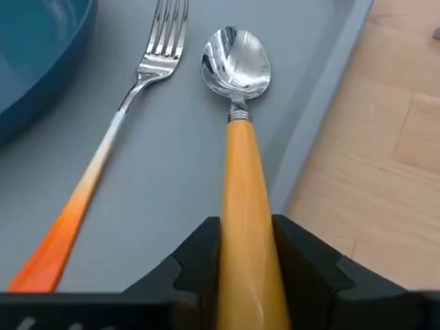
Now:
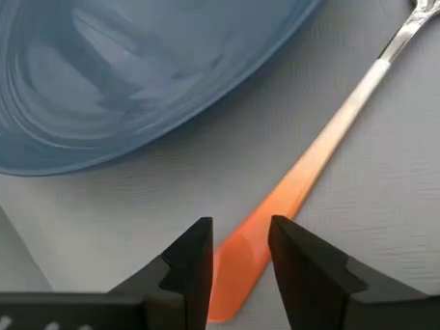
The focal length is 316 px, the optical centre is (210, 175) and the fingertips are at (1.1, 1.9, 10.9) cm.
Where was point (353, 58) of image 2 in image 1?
[100, 109]
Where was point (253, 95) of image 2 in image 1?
[26, 132]
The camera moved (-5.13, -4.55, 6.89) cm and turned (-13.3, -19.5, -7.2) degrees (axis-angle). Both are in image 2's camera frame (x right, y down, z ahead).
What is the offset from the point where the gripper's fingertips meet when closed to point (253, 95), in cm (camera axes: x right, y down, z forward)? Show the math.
In image 1: (26, 132)
Lens distortion: small
Without the rotation = (26, 132) rotated by (13.3, 19.5, 7.2) degrees = (154, 48)
Shift in x = 154 - 253 = -99 px
Pixels from centre = 154 - 210 = -56 px
Depth = (focal length * move right - pixels from centre * move ahead) / shift = (316 * (-5.13) - (-56) * 6.89) / (-99) = (-1621.08 - (-385.84)) / (-99) = -1235.24 / (-99) = 12.5 cm
Right of the camera = (x - centre x) * depth / focal length = (253 - 210) * 12.5 / 316 = 1.7 cm
Down from the camera = (y - centre y) * depth / focal length = (95 - 175) * 12.5 / 316 = -3.2 cm
From the fingertips = (right, down, depth) - fingertips = (1.7, -3.2, 12.5) - (1.1, 1.9, 10.9) = (0.6, -5.1, 1.6) cm
Is that point where the fingertips would close? no
